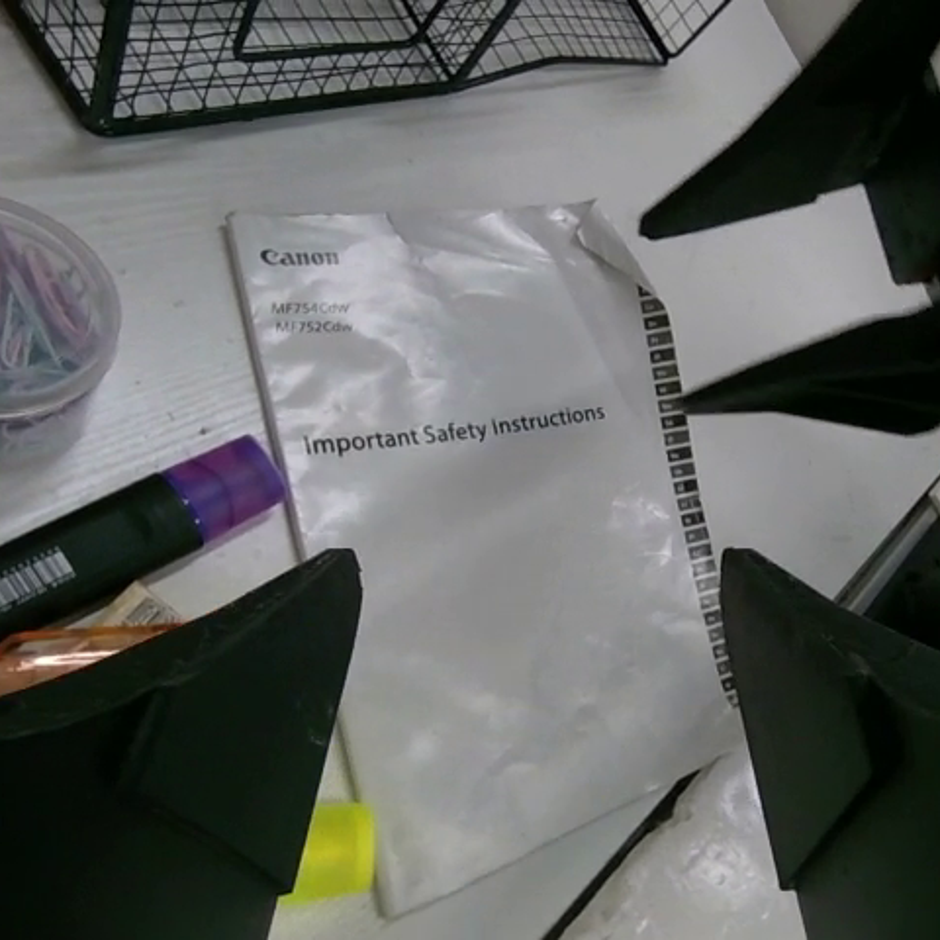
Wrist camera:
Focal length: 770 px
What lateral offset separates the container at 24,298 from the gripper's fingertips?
left 13.3 centimeters
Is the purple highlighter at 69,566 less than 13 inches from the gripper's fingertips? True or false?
true
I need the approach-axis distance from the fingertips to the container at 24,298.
approx. 7.9 centimeters
